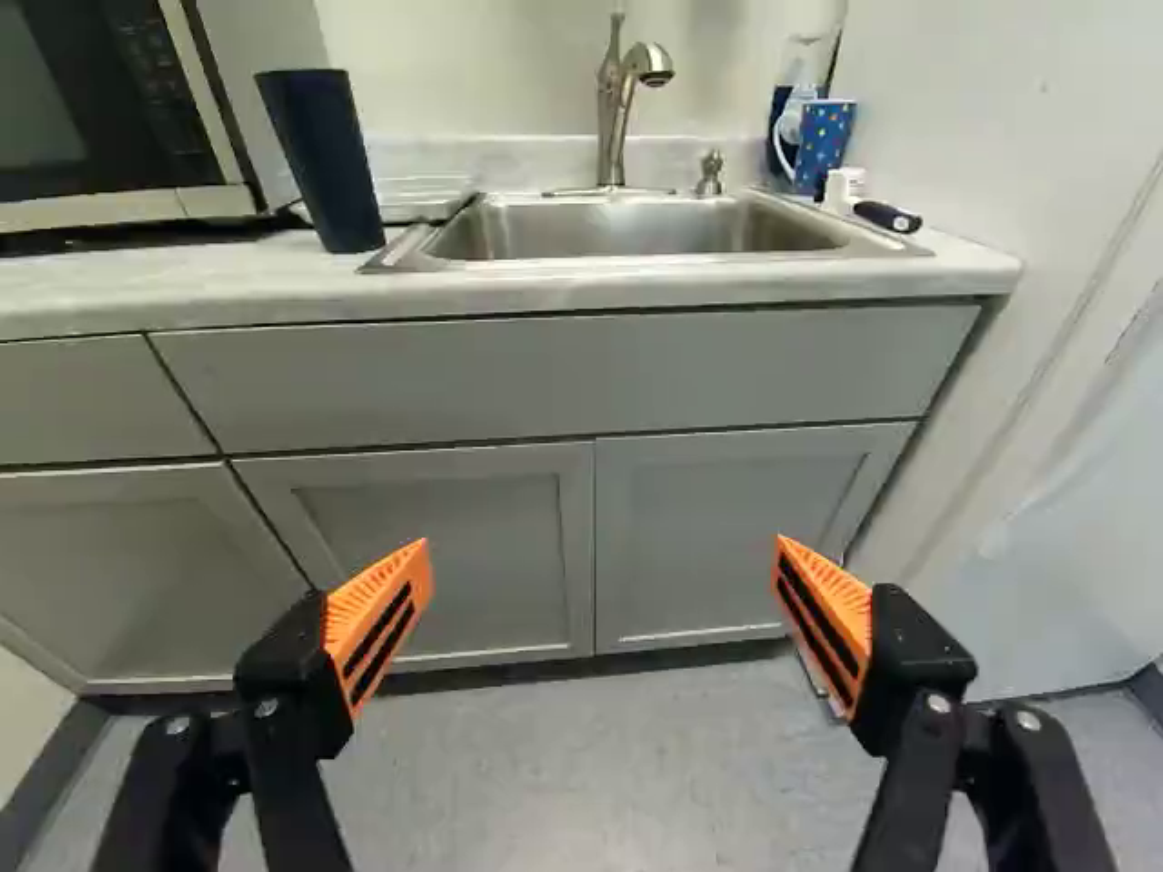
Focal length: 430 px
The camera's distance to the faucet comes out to 70.6 centimeters.
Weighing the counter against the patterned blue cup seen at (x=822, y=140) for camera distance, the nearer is the counter.
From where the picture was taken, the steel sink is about 83.4 centimeters away.
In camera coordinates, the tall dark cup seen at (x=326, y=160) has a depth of 45.8 centimeters.
